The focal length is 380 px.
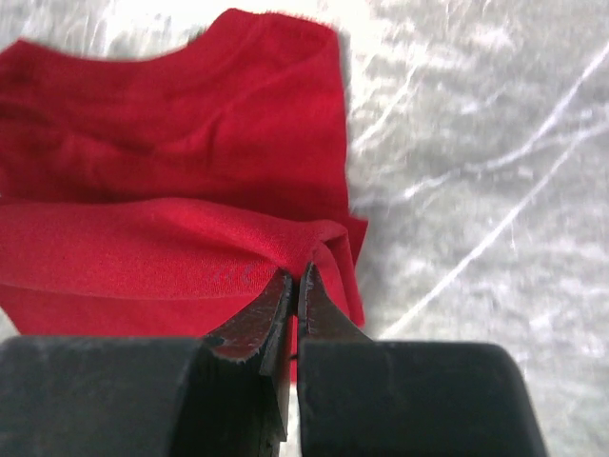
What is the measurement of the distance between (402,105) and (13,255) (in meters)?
0.208

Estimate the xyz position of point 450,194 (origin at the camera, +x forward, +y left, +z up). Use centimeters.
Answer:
(22.5, -8.3, 1.9)

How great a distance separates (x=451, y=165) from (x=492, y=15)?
78 mm

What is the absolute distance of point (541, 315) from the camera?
0.812ft

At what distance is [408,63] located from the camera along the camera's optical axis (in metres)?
0.200

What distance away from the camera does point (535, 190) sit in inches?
8.51

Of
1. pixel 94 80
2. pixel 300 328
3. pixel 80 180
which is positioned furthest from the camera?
pixel 80 180

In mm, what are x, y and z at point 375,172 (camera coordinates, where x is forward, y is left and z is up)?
(227, -38, 33)

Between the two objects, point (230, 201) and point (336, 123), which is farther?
point (230, 201)

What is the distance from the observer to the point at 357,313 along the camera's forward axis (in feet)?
0.773

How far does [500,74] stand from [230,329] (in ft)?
0.633

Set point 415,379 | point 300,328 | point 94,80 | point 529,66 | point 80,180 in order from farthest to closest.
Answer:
point 80,180
point 94,80
point 529,66
point 300,328
point 415,379

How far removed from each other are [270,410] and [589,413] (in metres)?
0.316

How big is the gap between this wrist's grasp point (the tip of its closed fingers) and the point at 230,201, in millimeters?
104

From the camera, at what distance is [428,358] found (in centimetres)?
3.2

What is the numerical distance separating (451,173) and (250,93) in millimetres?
126

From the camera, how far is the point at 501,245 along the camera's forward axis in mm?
233

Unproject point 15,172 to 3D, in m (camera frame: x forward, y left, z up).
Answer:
(0.257, 0.206, 0.037)

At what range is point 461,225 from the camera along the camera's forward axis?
23.1 centimetres

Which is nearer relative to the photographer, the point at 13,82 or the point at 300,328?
the point at 300,328

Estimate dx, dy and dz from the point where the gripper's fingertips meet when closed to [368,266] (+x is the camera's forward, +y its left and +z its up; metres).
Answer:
(0.103, -0.043, -0.008)

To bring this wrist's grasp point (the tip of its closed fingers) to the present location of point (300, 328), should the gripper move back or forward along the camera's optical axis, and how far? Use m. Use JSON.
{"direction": "back", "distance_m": 0.064}

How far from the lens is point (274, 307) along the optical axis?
9.7 centimetres

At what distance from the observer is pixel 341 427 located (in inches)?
1.14

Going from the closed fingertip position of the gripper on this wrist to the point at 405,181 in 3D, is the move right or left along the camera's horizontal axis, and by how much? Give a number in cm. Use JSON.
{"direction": "right", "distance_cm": 6.2}

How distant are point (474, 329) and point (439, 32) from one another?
0.192 meters

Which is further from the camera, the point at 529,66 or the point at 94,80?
the point at 94,80
